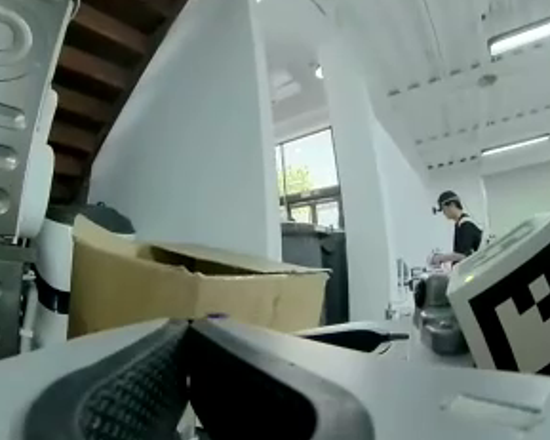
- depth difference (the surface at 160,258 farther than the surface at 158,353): 86.8 cm
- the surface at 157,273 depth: 48.8 cm
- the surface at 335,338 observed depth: 21.4 cm
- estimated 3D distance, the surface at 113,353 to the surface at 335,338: 17.1 cm
